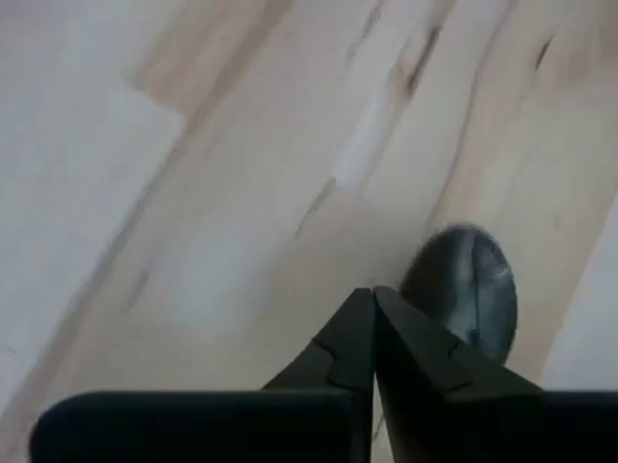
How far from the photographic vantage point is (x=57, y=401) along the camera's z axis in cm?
11.2

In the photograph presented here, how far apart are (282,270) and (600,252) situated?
10.4cm

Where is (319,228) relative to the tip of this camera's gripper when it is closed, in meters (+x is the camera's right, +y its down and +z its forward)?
(-0.015, -0.021, 0.015)

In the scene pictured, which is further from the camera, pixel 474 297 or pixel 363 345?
pixel 474 297

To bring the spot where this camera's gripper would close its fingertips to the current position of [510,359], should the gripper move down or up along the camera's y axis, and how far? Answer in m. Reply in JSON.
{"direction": "down", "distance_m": 0.019}

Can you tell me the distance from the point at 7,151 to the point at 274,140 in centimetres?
7.3

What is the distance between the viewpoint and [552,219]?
0.426ft

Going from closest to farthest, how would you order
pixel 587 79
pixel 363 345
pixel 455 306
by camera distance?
pixel 363 345
pixel 455 306
pixel 587 79

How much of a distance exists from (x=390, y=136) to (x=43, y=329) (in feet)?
0.37

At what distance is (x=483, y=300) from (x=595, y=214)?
54 millimetres

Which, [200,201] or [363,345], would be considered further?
[200,201]

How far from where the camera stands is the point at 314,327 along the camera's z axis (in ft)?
0.39

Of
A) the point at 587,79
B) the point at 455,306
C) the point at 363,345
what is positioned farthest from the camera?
the point at 587,79

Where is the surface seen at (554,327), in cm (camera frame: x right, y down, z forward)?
(7.7, 3.0, 12.5)

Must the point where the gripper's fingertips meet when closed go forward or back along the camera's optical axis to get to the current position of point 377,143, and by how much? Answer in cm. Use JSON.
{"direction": "forward", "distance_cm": 2.0}

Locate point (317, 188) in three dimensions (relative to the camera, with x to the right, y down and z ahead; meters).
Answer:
(0.003, -0.013, 0.125)

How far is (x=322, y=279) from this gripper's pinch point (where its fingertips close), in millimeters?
20

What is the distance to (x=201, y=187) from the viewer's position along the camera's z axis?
0.12 meters

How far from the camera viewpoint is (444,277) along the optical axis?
0.12 meters

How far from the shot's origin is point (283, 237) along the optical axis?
0.12 metres

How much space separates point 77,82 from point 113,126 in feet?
0.05

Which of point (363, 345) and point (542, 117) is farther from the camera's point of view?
point (542, 117)

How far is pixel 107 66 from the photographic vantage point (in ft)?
0.41

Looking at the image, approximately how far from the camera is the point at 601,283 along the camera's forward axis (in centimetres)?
12.8

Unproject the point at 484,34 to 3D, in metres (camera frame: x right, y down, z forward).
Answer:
(0.059, -0.066, 0.136)

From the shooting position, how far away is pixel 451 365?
6.4cm

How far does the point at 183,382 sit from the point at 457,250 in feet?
0.28
